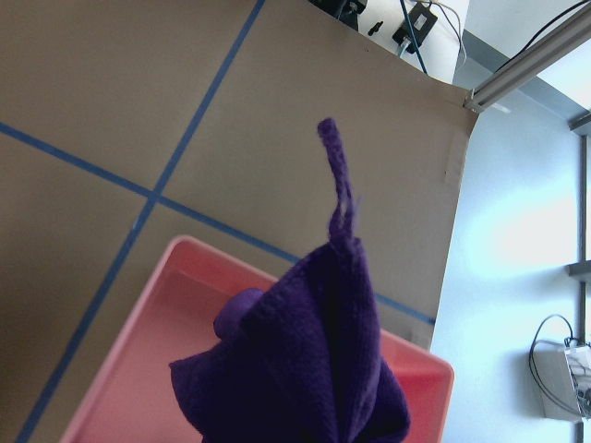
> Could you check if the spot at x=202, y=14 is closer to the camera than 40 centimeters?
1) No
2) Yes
1) No
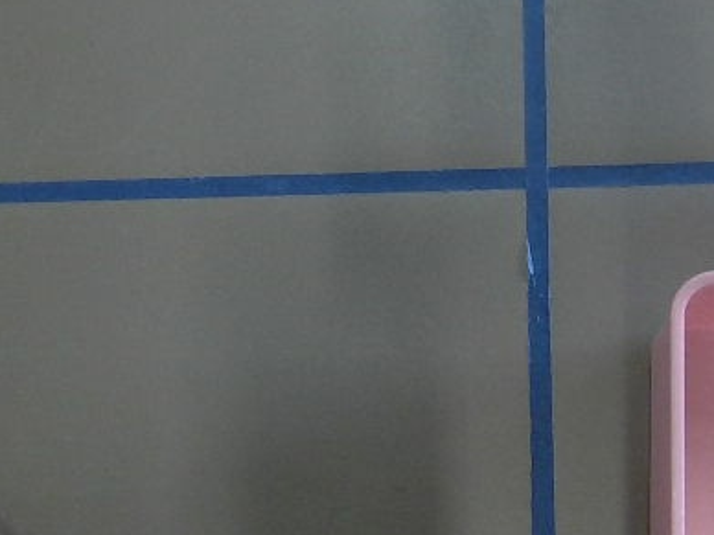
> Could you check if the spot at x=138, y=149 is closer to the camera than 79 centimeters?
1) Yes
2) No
1) Yes
